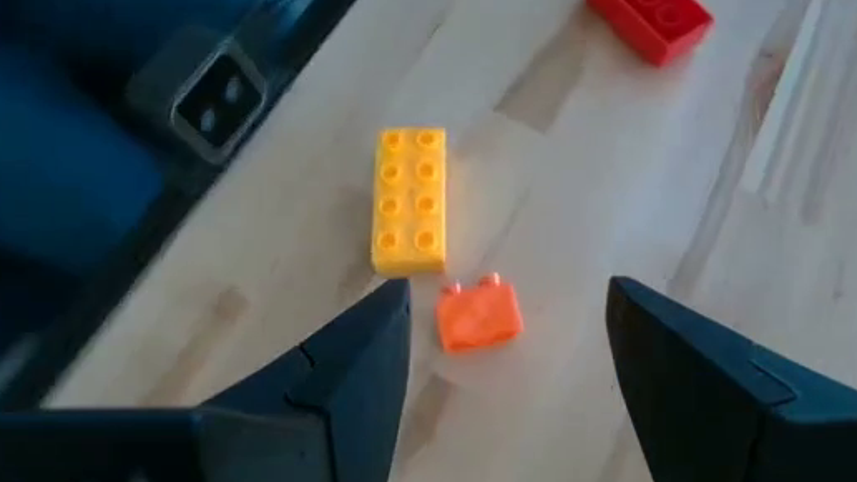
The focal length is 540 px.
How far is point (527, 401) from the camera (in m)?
0.229
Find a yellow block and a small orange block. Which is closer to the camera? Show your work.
Yellow block: pixel (411, 150), depth ≈ 24.9 cm
Small orange block: pixel (480, 321), depth ≈ 21.1 cm
Comparison: 21.1 < 24.9
Answer: small orange block
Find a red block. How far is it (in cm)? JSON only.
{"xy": [655, 15], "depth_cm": 27.4}
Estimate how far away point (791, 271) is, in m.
0.248
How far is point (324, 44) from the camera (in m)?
0.297
